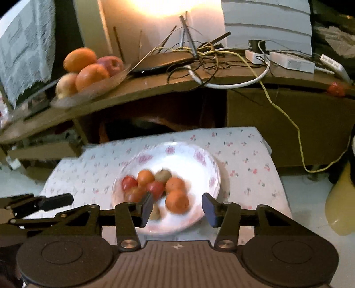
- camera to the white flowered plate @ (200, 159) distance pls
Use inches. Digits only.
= 11.3
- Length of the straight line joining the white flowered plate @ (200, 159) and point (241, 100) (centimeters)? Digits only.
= 16.4
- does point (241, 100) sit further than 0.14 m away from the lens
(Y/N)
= Y.
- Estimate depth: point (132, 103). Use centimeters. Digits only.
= 45.8
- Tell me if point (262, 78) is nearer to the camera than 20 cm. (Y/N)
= N.
